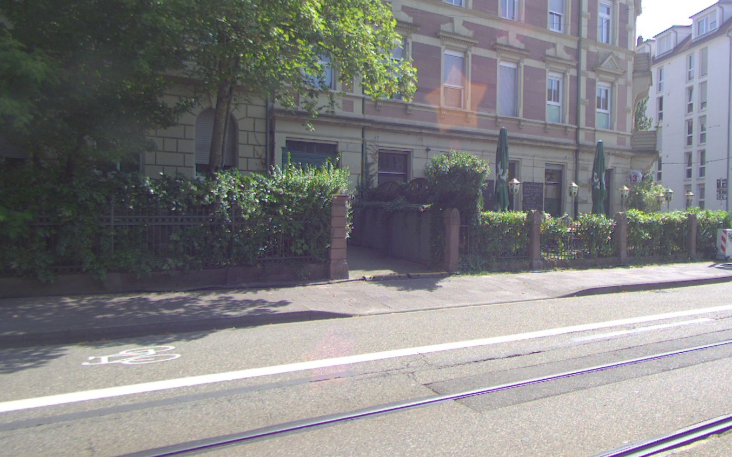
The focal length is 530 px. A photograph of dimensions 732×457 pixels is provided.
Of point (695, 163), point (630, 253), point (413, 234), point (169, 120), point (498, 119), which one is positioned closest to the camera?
point (169, 120)

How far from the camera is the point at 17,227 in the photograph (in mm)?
8841

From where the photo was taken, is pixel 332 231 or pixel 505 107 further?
pixel 505 107

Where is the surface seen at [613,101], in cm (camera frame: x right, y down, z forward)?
(1118, -551, 2303)

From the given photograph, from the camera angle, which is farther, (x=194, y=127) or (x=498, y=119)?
(x=498, y=119)

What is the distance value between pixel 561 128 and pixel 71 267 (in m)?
18.8

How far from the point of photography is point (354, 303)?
900cm

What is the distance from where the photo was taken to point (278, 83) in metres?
8.70

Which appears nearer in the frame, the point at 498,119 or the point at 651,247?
the point at 651,247

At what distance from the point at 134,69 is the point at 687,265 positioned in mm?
14101

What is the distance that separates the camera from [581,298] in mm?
9424

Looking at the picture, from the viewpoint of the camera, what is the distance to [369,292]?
31.8 ft

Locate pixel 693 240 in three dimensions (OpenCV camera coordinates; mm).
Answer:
(10928, 394, 16850)

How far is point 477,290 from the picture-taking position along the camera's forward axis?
10.3 m

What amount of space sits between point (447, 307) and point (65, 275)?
6.21 m

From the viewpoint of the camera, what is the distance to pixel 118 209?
373 inches

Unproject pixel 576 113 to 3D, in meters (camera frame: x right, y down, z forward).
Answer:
(9.03, -4.77, 22.01)

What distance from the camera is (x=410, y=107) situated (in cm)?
1860

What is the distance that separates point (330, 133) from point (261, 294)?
30.0 ft

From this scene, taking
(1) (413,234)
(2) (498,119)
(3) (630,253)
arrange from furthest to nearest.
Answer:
(2) (498,119), (3) (630,253), (1) (413,234)

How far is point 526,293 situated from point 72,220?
8052 millimetres

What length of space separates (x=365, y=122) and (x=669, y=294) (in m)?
10.8

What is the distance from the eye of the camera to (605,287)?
11.0 m
